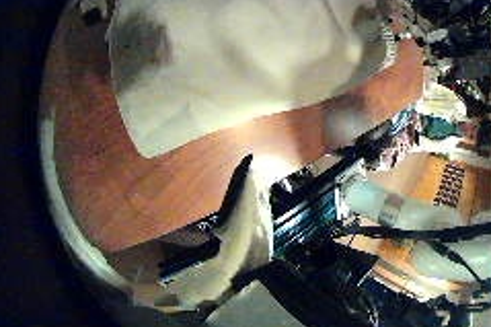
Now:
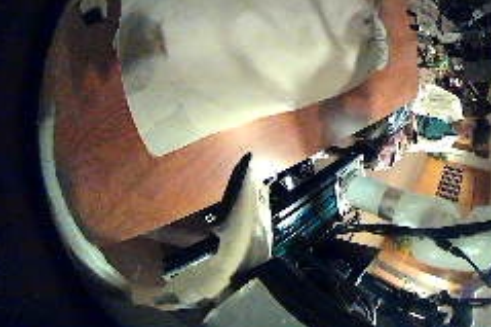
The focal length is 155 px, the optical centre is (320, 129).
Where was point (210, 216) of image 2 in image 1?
[205, 225]
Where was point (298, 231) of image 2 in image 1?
[297, 236]
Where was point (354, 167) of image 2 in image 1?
[354, 171]
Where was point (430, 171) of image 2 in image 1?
[431, 171]
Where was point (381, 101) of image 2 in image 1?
[385, 101]
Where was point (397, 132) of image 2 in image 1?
[400, 133]
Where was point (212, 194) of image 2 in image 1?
[203, 205]
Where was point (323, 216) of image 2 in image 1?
[322, 221]
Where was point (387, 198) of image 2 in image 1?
[387, 205]
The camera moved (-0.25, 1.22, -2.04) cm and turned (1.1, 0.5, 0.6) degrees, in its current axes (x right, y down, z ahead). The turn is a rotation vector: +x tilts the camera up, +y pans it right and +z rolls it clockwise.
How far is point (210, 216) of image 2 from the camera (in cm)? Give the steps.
In image 1: (205, 225)
Lens distortion: too large to triangulate
Depth ≈ 24.0 cm
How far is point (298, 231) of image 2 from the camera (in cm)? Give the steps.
In image 1: (297, 236)
Lens distortion: too large to triangulate
Depth ≈ 34.5 cm
